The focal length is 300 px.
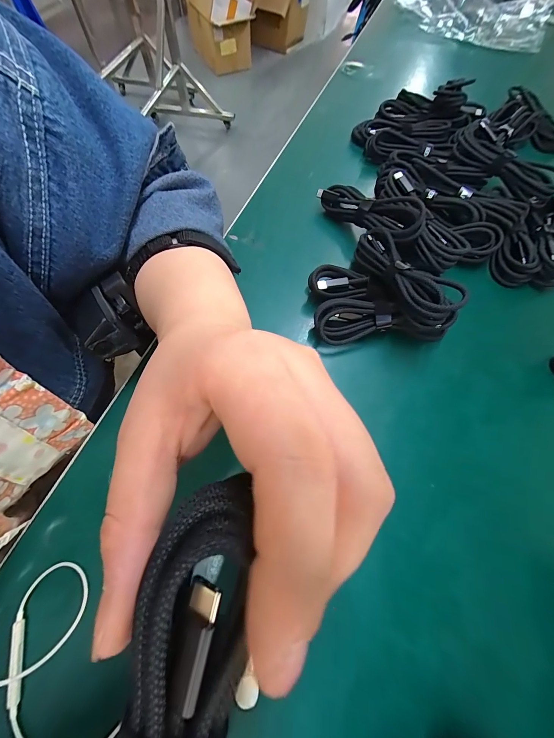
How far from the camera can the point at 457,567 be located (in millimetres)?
200

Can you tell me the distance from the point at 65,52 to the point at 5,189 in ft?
0.39

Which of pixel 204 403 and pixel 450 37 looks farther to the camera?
pixel 450 37

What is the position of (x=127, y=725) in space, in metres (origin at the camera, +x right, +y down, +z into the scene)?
(-0.034, 0.079, 0.070)

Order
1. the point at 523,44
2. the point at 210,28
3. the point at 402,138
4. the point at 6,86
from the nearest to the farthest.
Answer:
the point at 6,86, the point at 402,138, the point at 523,44, the point at 210,28

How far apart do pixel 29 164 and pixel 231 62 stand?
2580 mm

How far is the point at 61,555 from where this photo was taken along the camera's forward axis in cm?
19.0

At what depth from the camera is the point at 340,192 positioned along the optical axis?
0.29 metres

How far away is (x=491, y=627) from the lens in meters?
0.19

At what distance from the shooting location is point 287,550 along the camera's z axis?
5.5 cm

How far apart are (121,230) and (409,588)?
28.9 centimetres

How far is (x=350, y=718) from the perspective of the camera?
169 mm

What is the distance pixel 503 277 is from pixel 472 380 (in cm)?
11.8

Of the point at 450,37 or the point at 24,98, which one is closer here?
the point at 24,98

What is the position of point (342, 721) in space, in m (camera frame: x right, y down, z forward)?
(0.034, 0.183, 0.169)

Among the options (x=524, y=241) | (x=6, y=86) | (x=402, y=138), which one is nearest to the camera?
(x=6, y=86)

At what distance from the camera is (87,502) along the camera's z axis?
0.20 metres

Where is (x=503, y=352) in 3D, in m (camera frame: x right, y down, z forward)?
(0.199, -0.018, 0.268)

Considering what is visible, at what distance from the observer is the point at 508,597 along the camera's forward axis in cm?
19.8

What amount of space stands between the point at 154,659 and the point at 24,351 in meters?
0.17

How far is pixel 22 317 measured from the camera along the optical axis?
0.501 feet

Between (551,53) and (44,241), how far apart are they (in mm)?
1017

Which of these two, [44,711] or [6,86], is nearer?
[6,86]
